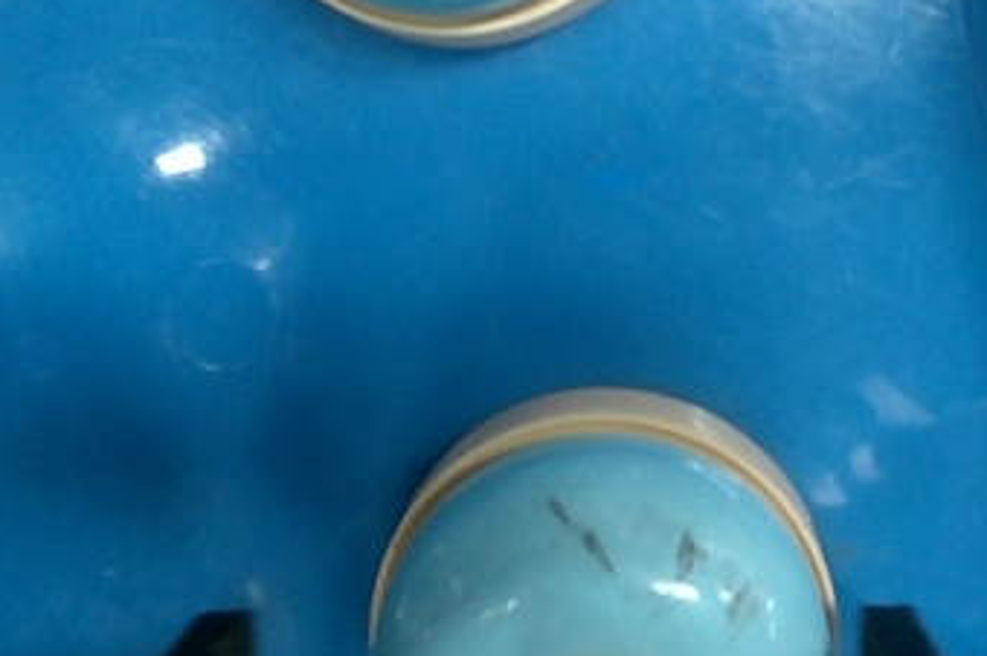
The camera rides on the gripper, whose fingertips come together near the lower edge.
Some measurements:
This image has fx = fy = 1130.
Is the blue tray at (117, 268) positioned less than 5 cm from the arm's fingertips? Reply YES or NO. NO
